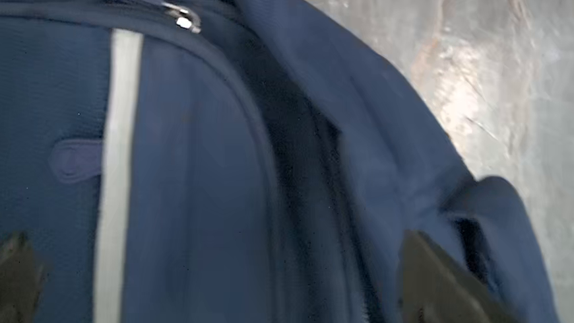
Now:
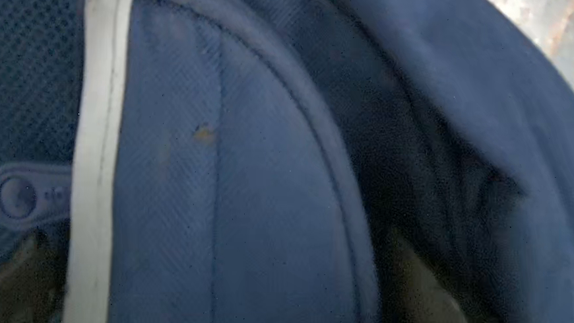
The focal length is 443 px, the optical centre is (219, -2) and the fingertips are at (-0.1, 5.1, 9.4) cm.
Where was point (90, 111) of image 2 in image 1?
[115, 107]
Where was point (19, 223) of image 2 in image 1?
[71, 178]
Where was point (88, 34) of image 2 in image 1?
[114, 60]
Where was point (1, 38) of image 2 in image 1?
[61, 65]
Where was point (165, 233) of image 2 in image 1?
[161, 177]
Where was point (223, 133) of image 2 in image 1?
[194, 117]
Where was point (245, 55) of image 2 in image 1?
[207, 70]
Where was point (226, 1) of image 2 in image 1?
[196, 39]
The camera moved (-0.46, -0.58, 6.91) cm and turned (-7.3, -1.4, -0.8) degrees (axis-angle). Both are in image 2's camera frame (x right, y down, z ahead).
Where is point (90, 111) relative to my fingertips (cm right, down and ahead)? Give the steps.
Same point in image 1: (115, 107)
Lens distortion: small
Corrected for the turn = (115, 107) rotated by (7.3, 1.4, 0.8) degrees = (127, 47)
Parallax in y = 47 - 111 = -64 px
Pixels from centre = 47 - (-2) = 49 px
Depth = (focal length * move down - pixels from centre * move ahead) / parallax = (443 * (-0.58) - 49 * 6.91) / (-64) = (-256.94 - 338.59) / (-64) = -595.53 / (-64) = 9.3 cm
Right of the camera ~ -2.7 cm
Down from the camera ~ 2.2 cm
From the fingertips = (right, down, depth) - fingertips = (-2.7, 2.2, 9.3) - (-0.1, 5.1, 9.4) = (-2.6, -2.9, -0.1) cm
Between the fingers? no
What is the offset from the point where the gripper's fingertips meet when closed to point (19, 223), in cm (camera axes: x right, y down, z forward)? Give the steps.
Same point in image 1: (71, 178)
Lens distortion: small
Corrected for the turn = (71, 178) rotated by (7.3, 1.4, 0.8) degrees = (87, 112)
Parallax in y = 112 - 223 = -111 px
Pixels from centre = 112 - (-2) = 114 px
Depth = (focal length * move down - pixels from centre * move ahead) / parallax = (443 * (-0.58) - 114 * 6.91) / (-111) = (-256.94 - 787.74) / (-111) = -1044.68 / (-111) = 9.4 cm
Right of the camera ~ -4.2 cm
Down from the camera ~ 4.5 cm
From the fingertips = (right, down, depth) - fingertips = (-4.2, 4.5, 9.4) - (-0.1, 5.1, 9.4) = (-4.1, -0.6, 0.0) cm
Between the fingers? maybe
